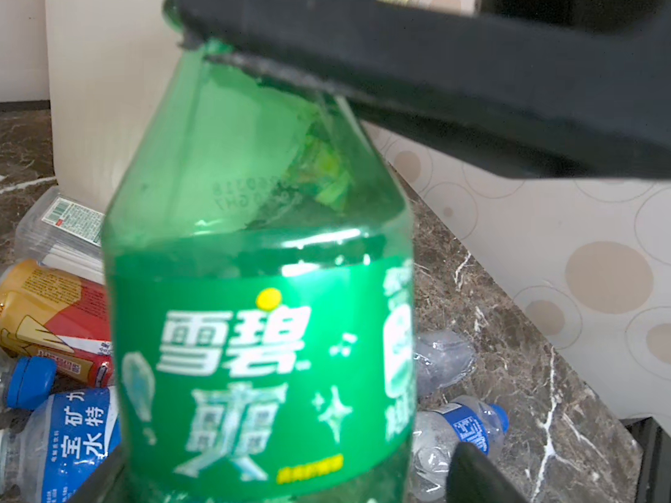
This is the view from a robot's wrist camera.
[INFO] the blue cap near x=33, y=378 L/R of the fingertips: left
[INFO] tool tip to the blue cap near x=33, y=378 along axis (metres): 0.134
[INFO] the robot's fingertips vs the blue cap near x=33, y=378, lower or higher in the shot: lower
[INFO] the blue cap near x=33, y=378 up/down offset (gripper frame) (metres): down by 0.106
